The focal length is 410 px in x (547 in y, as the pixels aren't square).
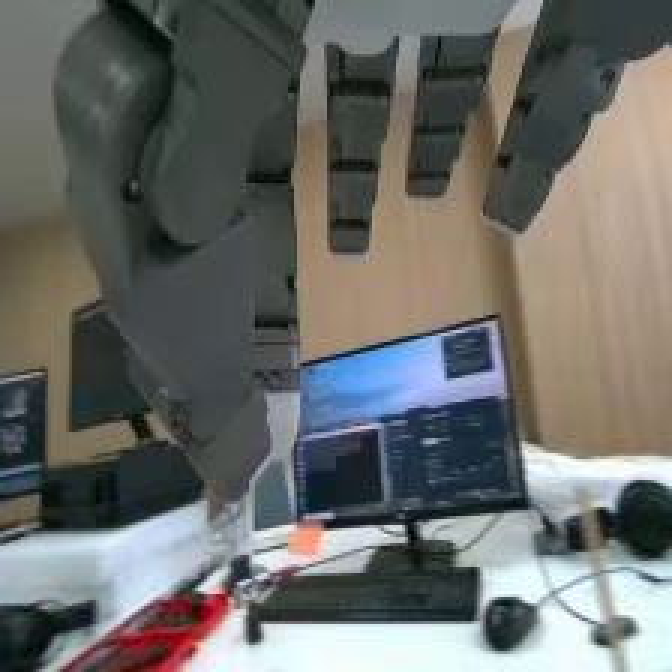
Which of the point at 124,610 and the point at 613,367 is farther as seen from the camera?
the point at 613,367

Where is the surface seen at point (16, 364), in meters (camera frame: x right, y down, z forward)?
(-2.449, 0.170, 3.081)

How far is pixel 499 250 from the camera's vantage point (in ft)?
8.208

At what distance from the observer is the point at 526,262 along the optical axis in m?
2.293

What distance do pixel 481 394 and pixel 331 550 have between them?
0.521 metres

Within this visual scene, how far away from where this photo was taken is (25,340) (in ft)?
10.117

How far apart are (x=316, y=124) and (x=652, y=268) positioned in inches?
84.41

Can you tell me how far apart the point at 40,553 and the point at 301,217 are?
2.169 metres

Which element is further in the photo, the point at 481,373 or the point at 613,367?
the point at 613,367

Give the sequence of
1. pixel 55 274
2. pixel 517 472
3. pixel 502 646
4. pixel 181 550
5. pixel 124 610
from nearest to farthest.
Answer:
1. pixel 502 646
2. pixel 517 472
3. pixel 124 610
4. pixel 181 550
5. pixel 55 274

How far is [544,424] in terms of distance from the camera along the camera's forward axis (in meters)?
2.203

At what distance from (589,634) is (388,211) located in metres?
2.323

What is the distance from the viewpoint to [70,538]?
105.8cm

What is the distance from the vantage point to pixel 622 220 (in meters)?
2.190

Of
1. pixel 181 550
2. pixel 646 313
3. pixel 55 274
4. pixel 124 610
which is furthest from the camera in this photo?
pixel 55 274

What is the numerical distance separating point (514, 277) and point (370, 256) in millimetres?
887

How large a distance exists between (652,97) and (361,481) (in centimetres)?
240.1

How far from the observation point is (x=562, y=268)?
7.365ft

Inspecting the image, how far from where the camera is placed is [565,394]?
219.0 cm

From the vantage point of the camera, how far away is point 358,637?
2.245ft

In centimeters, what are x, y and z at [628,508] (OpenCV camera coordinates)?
(54.5, 24.8, 77.1)

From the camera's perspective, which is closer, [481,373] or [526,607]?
[526,607]

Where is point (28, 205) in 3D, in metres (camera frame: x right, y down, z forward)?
(-2.403, -0.751, 3.139)
